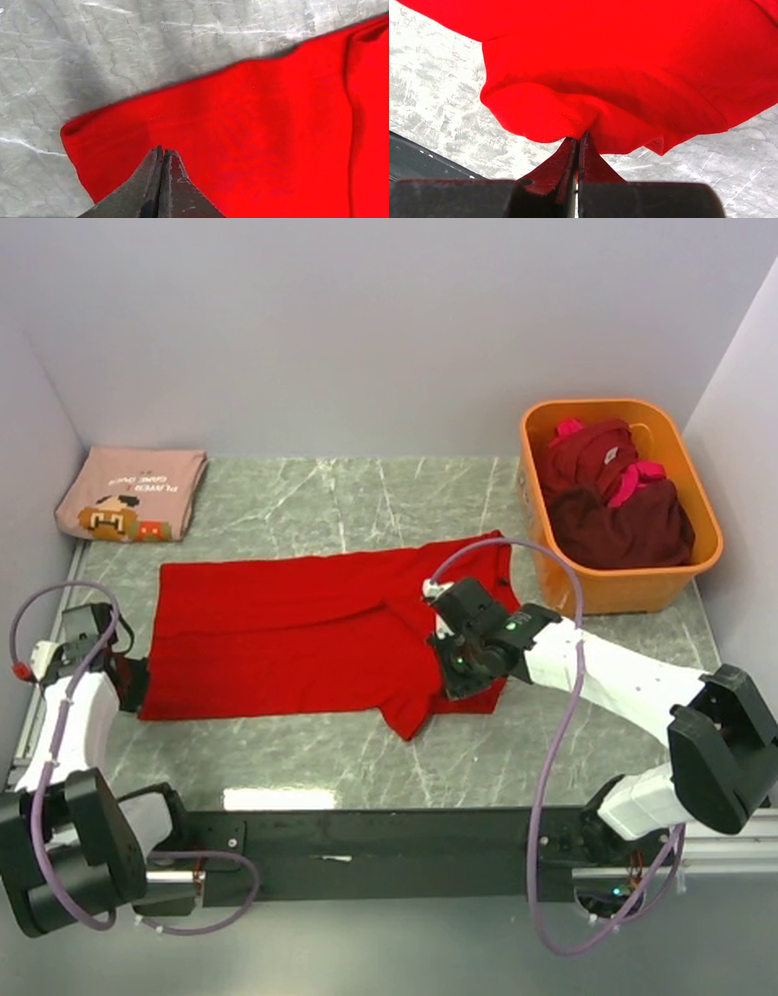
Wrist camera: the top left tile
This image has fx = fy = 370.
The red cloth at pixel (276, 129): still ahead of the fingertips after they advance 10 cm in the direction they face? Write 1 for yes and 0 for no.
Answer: 0
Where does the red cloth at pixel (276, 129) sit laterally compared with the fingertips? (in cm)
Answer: Right 6 cm.
